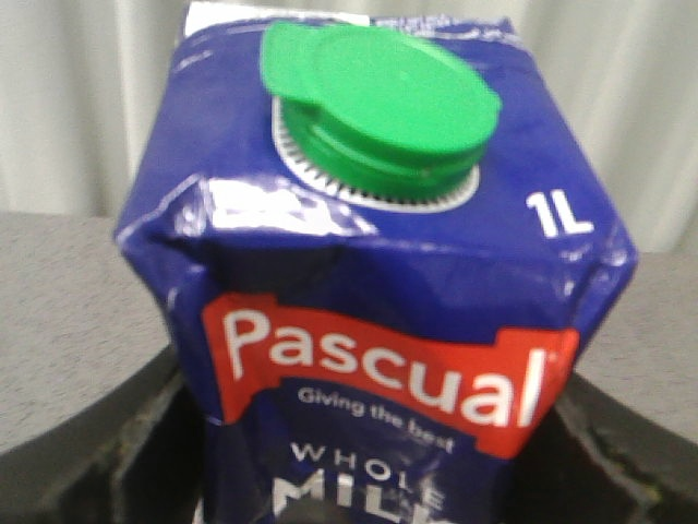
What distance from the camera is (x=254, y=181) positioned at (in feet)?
0.208

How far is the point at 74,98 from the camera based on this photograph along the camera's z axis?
1.661ft

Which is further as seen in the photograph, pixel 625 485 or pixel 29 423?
pixel 29 423

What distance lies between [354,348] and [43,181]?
0.560 metres

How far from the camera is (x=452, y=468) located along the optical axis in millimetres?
81

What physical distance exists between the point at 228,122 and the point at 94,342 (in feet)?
1.240

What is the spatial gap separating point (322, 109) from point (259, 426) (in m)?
0.048

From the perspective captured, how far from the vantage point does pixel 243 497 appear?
0.091 m

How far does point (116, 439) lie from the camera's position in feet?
0.234

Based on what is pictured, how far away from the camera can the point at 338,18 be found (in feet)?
0.300

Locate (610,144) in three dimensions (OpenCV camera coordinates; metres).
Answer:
(0.268, -0.096, 0.554)

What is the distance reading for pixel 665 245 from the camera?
62.1 cm

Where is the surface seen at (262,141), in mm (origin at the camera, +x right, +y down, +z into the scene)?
(-11, -12, 68)

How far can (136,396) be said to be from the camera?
0.268ft

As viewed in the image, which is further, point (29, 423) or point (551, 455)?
point (29, 423)

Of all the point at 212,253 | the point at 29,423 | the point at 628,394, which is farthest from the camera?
the point at 628,394

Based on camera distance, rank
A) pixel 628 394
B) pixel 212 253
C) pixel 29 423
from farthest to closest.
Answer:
pixel 628 394
pixel 29 423
pixel 212 253

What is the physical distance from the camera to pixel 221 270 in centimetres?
6.2

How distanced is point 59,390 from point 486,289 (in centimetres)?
36.8

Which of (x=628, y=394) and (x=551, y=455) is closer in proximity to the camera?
(x=551, y=455)

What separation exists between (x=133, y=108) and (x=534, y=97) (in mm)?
492

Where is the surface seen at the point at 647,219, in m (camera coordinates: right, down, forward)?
(0.338, -0.020, 0.613)
